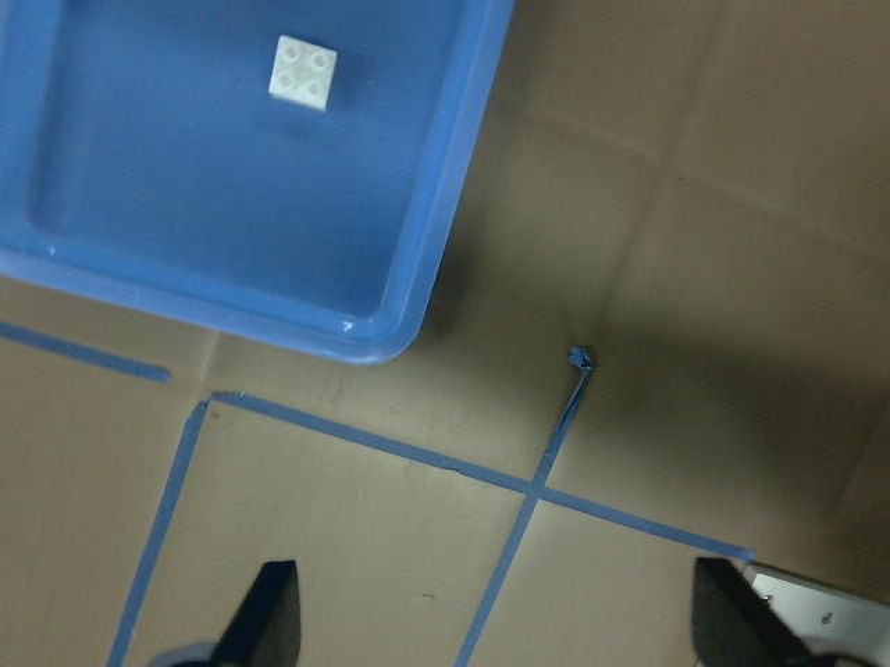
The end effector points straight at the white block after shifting 9.7 cm left and 19.1 cm up.
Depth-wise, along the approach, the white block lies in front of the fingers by 23.4 cm.
